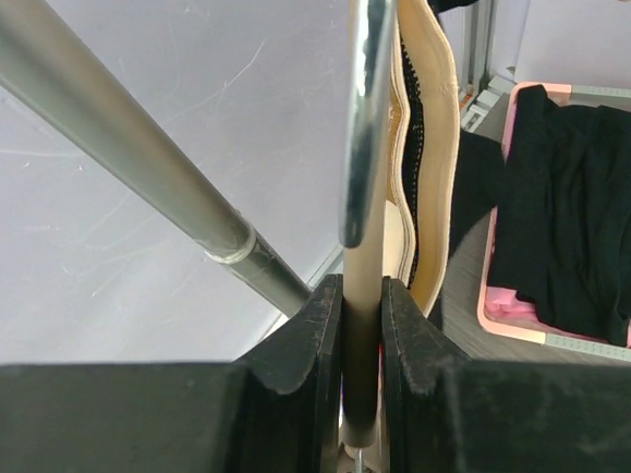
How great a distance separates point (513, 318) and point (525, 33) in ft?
1.193

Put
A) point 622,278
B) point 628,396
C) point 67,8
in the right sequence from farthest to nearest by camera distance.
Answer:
point 622,278
point 67,8
point 628,396

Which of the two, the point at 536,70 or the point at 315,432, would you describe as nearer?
the point at 315,432

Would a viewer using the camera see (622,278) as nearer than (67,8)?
No

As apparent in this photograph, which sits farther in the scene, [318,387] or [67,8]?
[67,8]

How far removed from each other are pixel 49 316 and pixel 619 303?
18.69 inches

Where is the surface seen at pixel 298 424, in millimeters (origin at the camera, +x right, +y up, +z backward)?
(-2, -22, -54)

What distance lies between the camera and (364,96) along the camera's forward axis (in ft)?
0.359

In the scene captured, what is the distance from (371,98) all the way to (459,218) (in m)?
0.427

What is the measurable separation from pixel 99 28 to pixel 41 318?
198 millimetres

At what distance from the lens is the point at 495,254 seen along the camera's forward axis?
43.8 cm

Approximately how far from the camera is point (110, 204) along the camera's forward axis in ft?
1.078

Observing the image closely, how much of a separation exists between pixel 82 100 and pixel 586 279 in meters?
0.455

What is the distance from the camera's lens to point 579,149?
47.2 cm

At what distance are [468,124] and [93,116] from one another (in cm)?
59.6

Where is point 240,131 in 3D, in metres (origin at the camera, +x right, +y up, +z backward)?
(-0.059, 0.084, -0.381)

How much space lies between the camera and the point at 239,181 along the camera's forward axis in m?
0.414

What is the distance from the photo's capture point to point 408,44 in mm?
143

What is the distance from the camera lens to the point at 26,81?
0.349 ft

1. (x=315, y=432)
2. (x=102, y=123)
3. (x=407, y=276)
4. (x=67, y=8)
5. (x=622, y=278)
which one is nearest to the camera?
(x=315, y=432)

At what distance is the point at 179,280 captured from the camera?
431mm

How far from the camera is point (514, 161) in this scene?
465 mm

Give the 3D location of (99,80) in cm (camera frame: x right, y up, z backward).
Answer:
(-5.2, 3.8, -11.9)
